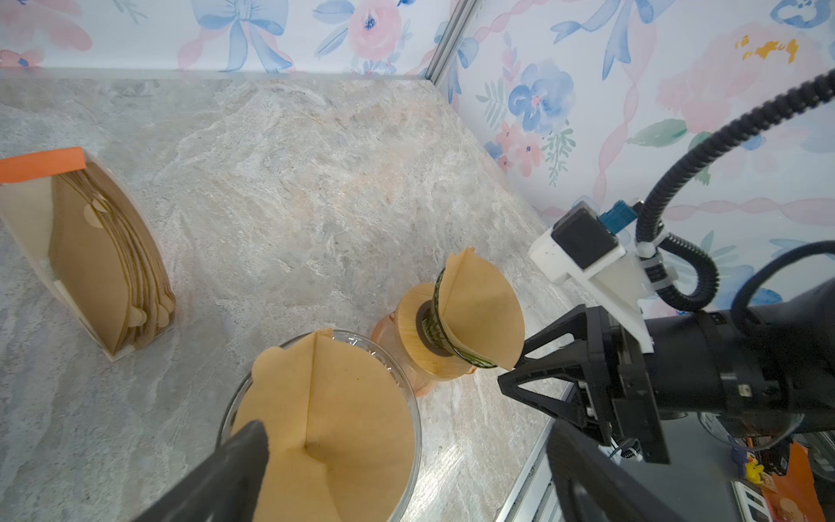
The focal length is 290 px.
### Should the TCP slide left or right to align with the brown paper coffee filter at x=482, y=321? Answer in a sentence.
The brown paper coffee filter at x=482, y=321 is positioned to the gripper's right.

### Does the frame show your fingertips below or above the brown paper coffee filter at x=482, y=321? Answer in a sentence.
In the frame, the fingertips are below the brown paper coffee filter at x=482, y=321.

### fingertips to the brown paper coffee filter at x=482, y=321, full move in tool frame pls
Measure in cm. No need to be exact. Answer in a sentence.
In the end effector's own frame, reaching the brown paper coffee filter at x=482, y=321 takes a move of 7 cm to the right, 8 cm down and 16 cm forward.

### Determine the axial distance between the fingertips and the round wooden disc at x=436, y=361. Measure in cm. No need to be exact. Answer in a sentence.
The forward distance from the fingertips along the gripper's axis to the round wooden disc at x=436, y=361 is 16 cm.

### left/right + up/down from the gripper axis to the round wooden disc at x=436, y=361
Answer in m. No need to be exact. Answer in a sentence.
To center the round wooden disc at x=436, y=361 on the tool axis, the gripper moves 0.03 m to the right and 0.12 m down.

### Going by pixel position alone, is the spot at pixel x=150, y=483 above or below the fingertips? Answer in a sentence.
The spot at pixel x=150, y=483 appears below the fingertips in the frame.

